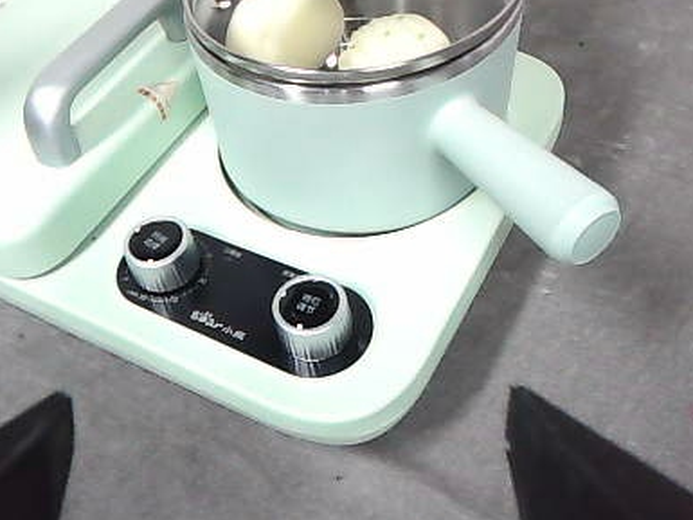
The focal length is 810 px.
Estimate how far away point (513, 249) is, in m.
0.440
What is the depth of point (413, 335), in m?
0.349
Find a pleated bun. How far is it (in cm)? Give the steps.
Location: (393, 42)
Endpoints: (339, 58), (436, 25)
Span in pixels = √((436 - 339)² + (58 - 25)²) = 102 px
Physical span ≈ 4.9 cm
Distance from the camera = focal length × physical span / span in pixels = 810 × 4.9 / 102 = 38.9 cm
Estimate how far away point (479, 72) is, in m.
0.347
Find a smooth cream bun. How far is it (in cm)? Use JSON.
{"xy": [283, 22], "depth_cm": 40.4}
